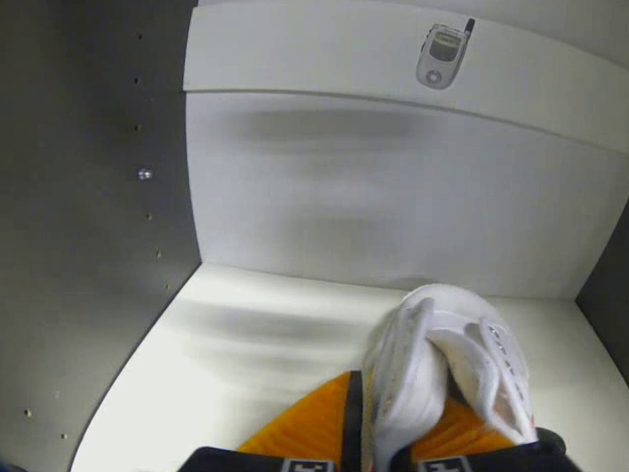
the surface at [259, 0] distance from viewpoint: 0.151 m.
the surface at [131, 330] camera distance: 0.169 m.
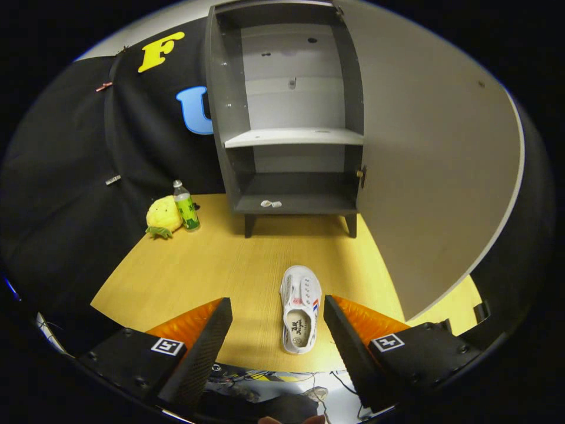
the small white scrap seen at [268, 204] distance from viewpoint: 0.541 m.
the surface at [140, 215] camera distance: 0.787 m.
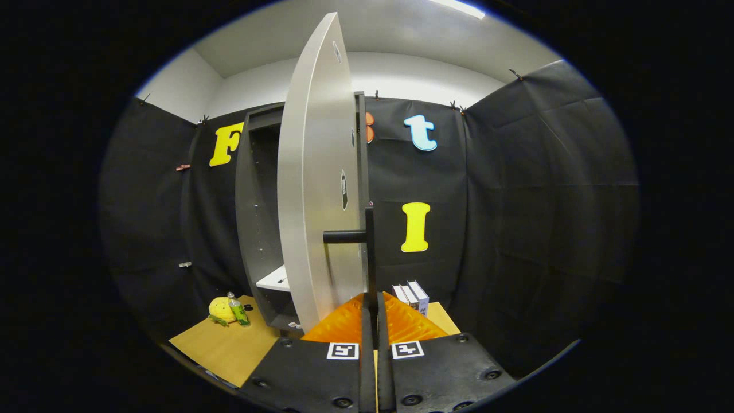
the surface at [408, 268] distance from viewpoint: 1.025 m.
the shoe cabinet seen at [258, 218] camera distance: 0.528 m.
